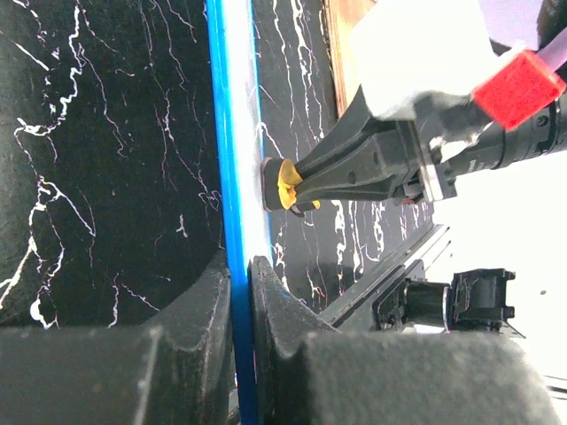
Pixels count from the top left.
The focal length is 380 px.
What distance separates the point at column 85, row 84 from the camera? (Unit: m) 0.202m
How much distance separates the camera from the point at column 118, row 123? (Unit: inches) 8.6in
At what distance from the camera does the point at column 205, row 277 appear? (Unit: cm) 11.0cm
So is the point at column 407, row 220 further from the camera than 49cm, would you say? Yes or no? yes
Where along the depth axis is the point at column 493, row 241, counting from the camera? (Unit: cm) 76.5cm
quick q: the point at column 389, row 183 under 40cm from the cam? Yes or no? yes
